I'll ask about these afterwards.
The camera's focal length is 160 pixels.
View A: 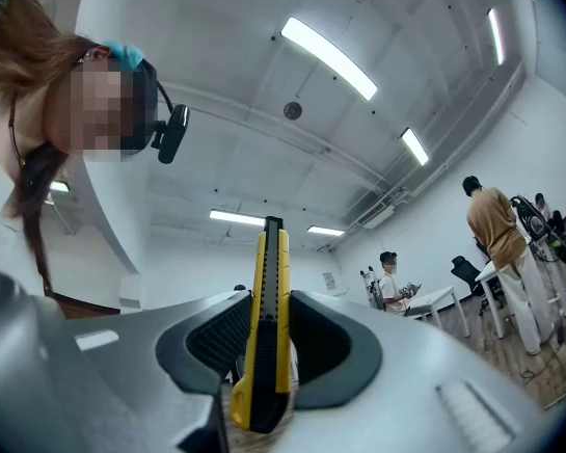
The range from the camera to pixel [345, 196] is 3.61 m.
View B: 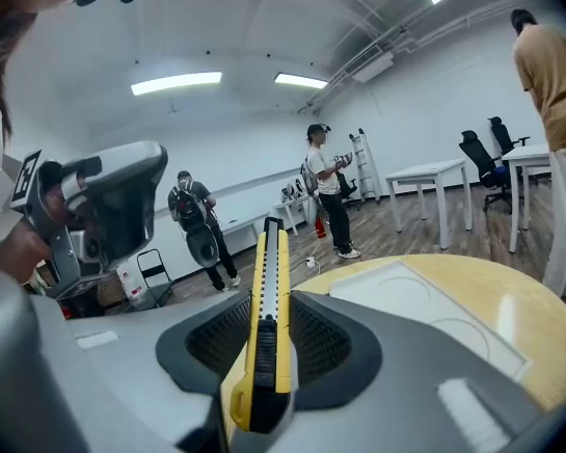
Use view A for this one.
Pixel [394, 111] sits 2.08 m from the camera.
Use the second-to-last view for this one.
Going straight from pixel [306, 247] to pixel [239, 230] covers 2.17 m.
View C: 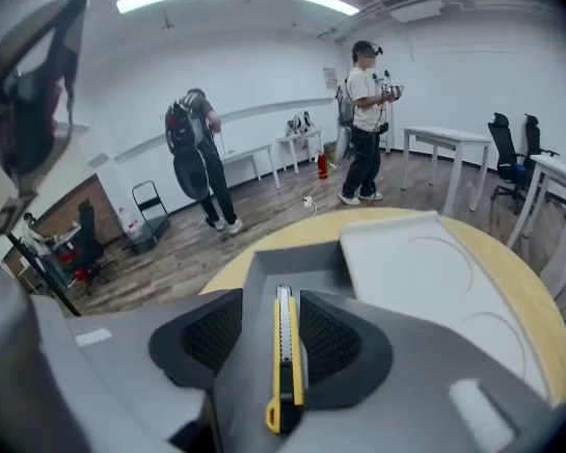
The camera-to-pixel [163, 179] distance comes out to 2.26 m.
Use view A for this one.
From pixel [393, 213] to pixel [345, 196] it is 1.40 m.
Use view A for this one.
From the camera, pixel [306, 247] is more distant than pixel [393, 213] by 1.07 m.
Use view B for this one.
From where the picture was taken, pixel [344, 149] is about 3.57 m away.
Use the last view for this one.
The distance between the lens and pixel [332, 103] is 2.91 m.
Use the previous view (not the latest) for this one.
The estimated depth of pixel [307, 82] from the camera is 2.07 m.
